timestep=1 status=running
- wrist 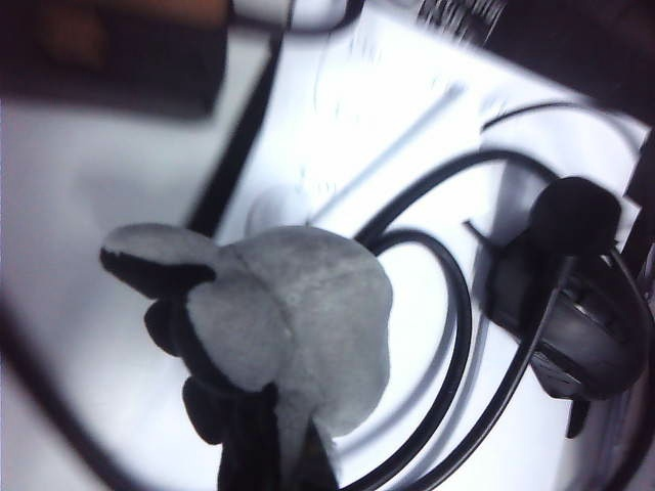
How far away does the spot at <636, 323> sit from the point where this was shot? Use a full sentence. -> The z-distance from the camera to the spot at <636, 323> is 9 in.
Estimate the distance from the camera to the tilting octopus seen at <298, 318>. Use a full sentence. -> The photo places the tilting octopus seen at <298, 318> at a depth of 4 in.
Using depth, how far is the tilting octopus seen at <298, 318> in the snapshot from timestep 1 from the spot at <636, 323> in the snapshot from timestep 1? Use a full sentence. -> Taking depth into account, the tilting octopus seen at <298, 318> in the snapshot from timestep 1 and the spot at <636, 323> in the snapshot from timestep 1 are 8 in apart.
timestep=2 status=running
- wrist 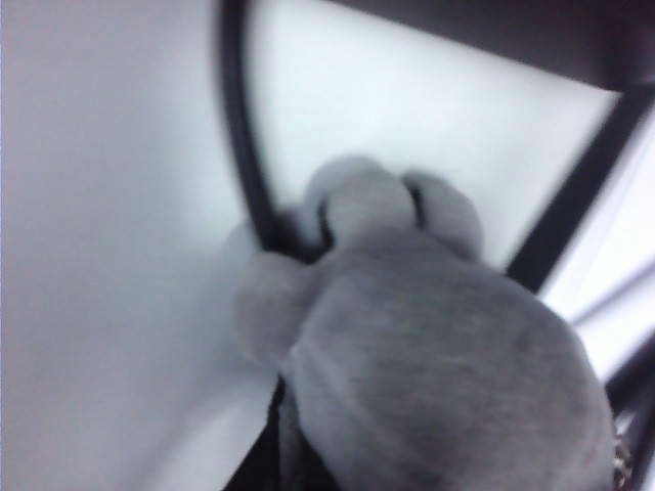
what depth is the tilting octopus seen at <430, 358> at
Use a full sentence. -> The tilting octopus seen at <430, 358> sits 3 in from the camera.
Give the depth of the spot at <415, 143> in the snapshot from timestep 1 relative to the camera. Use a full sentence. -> The estimated depth of the spot at <415, 143> in the snapshot from timestep 1 from the camera is 9 in.
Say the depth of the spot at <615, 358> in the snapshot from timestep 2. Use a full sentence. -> The camera sees the spot at <615, 358> in the snapshot from timestep 2 at a depth of 6 in.
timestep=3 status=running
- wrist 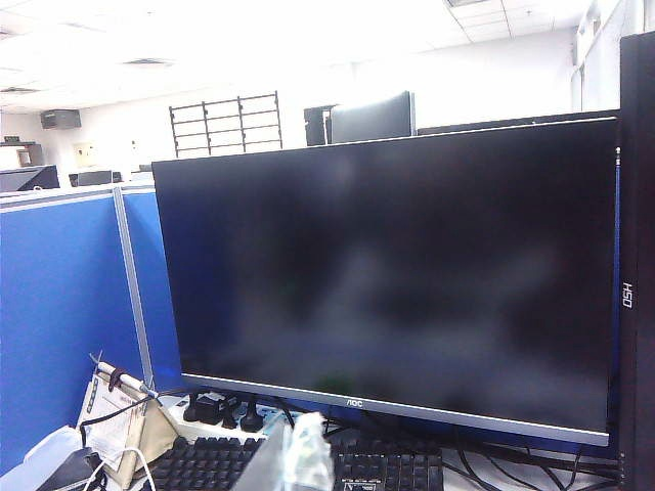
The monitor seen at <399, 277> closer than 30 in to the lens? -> yes
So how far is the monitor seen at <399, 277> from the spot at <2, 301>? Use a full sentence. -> Taking depth into account, the monitor seen at <399, 277> and the spot at <2, 301> are 25 in apart.
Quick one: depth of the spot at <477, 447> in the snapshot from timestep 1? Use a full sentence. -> The spot at <477, 447> in the snapshot from timestep 1 appears at a camera distance of 9 in.
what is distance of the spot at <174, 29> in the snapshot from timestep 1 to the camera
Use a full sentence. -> The spot at <174, 29> in the snapshot from timestep 1 lies at roughly 5 in from the camera.
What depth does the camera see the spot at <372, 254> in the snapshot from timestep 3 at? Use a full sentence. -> The photo places the spot at <372, 254> in the snapshot from timestep 3 at a depth of 24 in.
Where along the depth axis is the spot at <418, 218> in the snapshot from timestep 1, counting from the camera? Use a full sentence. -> The distance from the camera to the spot at <418, 218> in the snapshot from timestep 1 comes out to 9 in.
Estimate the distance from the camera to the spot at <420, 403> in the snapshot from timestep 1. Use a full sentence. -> As far as I can tell, the spot at <420, 403> in the snapshot from timestep 1 is 9 in from the camera.
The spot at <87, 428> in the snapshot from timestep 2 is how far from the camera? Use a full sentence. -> Relative to the camera, the spot at <87, 428> in the snapshot from timestep 2 sits at a depth of 4 in.
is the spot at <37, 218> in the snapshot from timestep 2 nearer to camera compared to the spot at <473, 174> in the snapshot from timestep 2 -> yes
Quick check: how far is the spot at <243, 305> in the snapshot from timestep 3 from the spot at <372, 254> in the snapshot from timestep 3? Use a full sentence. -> Measured point to point, the spot at <243, 305> in the snapshot from timestep 3 and the spot at <372, 254> in the snapshot from timestep 3 are 9 in apart.
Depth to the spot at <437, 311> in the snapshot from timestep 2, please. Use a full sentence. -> The estimated depth of the spot at <437, 311> in the snapshot from timestep 2 from the camera is 3 in.
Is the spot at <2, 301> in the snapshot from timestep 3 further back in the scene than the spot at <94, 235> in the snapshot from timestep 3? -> no
